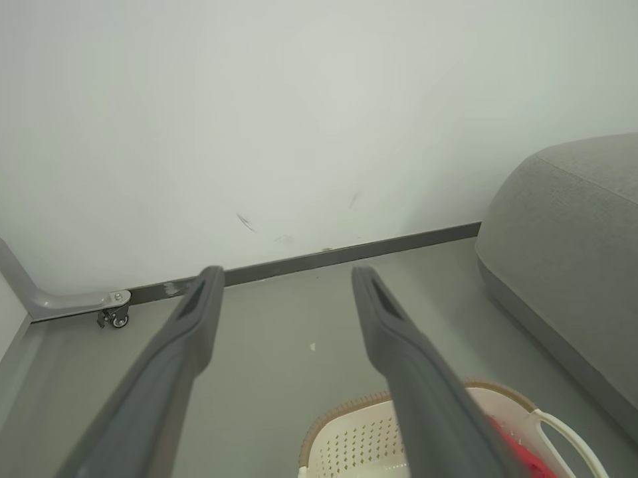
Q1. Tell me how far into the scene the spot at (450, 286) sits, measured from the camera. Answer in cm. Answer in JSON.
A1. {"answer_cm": 79.0}

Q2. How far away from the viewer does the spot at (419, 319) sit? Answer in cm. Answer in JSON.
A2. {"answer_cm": 70.9}

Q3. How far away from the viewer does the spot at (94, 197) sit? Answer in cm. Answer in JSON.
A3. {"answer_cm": 59.9}

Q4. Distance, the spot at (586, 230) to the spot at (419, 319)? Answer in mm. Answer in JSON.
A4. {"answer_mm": 341}

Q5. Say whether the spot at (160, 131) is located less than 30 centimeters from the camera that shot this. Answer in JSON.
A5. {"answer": false}

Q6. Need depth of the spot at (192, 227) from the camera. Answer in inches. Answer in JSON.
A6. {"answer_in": 27.4}

